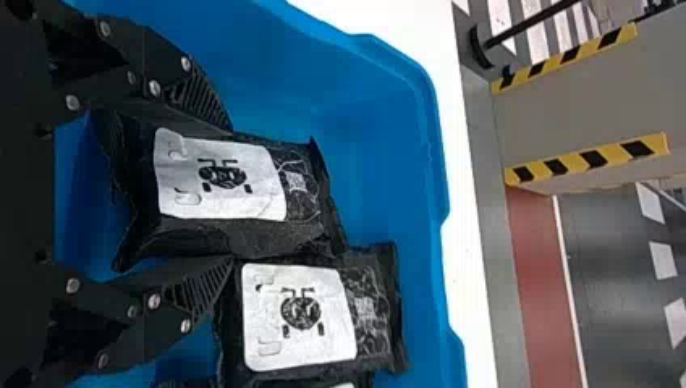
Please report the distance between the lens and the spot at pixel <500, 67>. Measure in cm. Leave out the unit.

260.0

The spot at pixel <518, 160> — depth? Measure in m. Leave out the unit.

2.181

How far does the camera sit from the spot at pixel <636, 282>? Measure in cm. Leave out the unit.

417.1

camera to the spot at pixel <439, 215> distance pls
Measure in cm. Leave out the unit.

26.1

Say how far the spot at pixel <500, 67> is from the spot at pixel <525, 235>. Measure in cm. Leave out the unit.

125.2

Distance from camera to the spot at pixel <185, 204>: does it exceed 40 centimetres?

no

